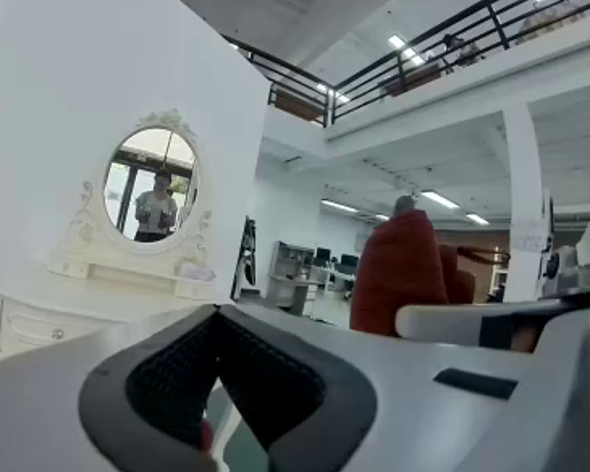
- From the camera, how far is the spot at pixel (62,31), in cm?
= 55.2
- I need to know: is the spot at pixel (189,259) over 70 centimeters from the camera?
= yes
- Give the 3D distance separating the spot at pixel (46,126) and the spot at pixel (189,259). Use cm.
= 92.7
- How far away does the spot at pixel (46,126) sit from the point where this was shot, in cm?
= 61.8
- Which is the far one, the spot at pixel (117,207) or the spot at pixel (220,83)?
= spot at pixel (220,83)
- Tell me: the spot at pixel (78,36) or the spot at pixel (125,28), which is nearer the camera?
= spot at pixel (78,36)
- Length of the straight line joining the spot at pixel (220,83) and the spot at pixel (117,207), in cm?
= 84.9
